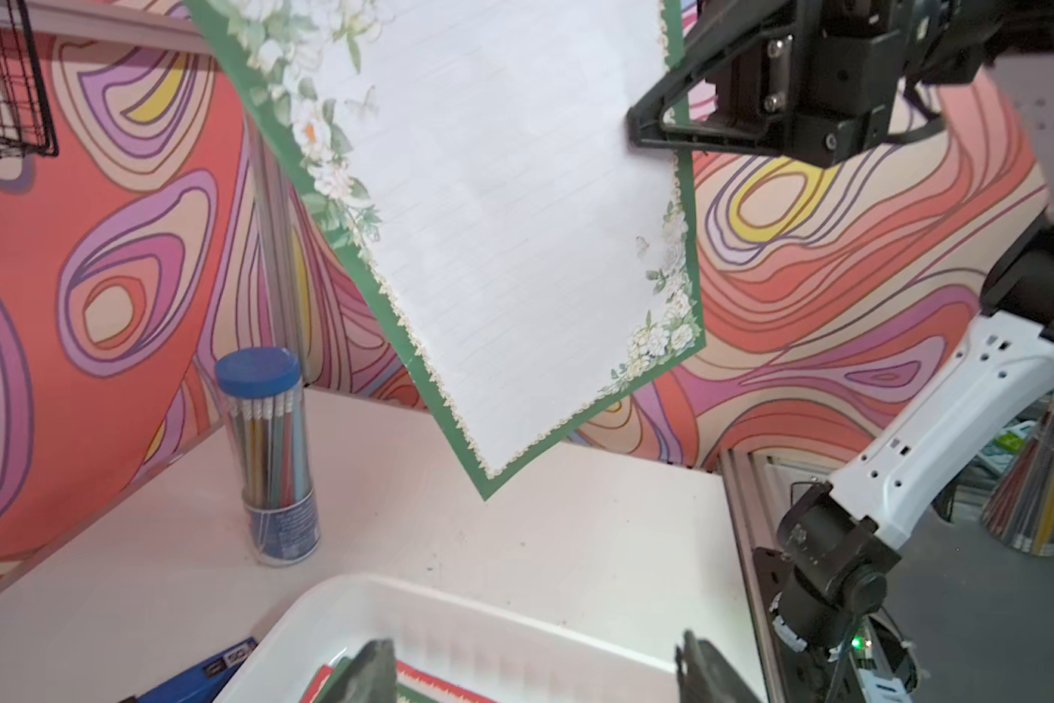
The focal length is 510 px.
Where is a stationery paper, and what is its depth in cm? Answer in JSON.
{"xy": [437, 70], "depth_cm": 18.6}
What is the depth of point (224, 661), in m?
0.399
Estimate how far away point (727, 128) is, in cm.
24.5
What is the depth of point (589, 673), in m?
0.408
